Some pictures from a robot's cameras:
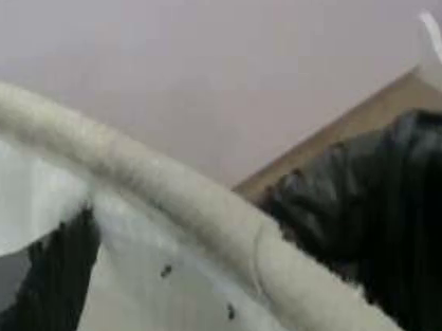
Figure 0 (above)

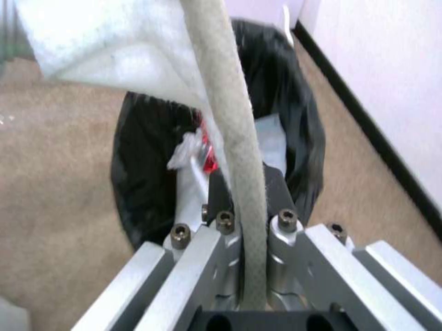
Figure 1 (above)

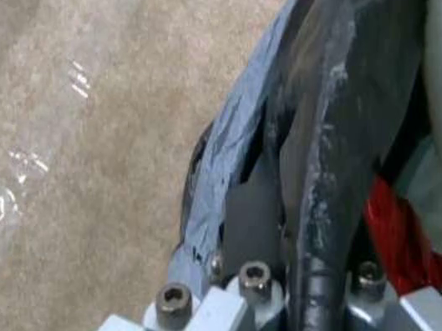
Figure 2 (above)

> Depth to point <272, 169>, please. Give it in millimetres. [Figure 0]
1006
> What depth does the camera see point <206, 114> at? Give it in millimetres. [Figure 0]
927
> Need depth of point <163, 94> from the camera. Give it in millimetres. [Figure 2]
609
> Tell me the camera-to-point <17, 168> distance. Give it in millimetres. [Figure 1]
578
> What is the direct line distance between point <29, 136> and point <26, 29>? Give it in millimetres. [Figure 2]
130
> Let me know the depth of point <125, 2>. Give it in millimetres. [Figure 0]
815
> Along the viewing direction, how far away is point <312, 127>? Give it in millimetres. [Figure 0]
1029
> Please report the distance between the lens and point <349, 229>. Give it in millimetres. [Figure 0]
256
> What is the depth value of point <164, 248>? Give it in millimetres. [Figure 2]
523
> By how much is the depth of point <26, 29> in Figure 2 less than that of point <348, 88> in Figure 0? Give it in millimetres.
454
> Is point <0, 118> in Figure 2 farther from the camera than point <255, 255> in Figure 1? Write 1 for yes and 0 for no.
1
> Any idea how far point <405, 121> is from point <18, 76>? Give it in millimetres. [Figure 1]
1257
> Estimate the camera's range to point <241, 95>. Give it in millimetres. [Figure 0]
945
